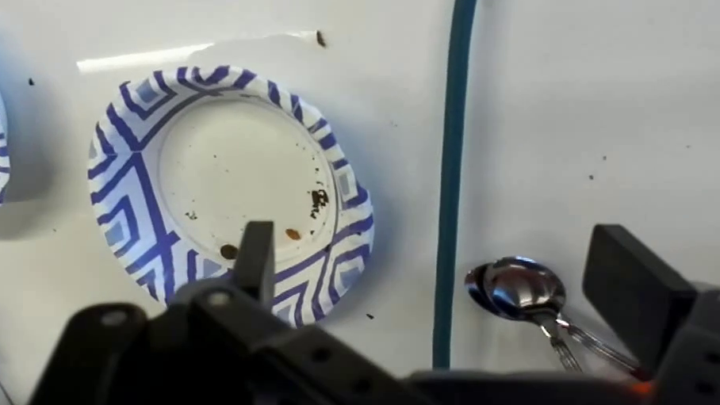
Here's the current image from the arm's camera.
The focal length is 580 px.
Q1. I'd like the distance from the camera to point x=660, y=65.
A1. Estimated at 253 mm.

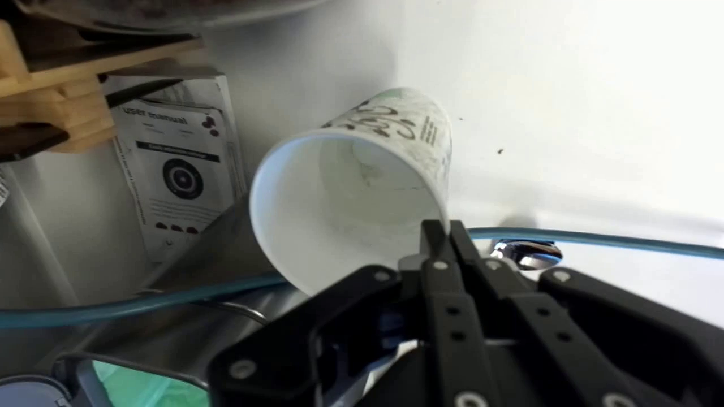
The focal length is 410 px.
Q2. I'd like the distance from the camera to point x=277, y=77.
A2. Estimated at 335 mm.

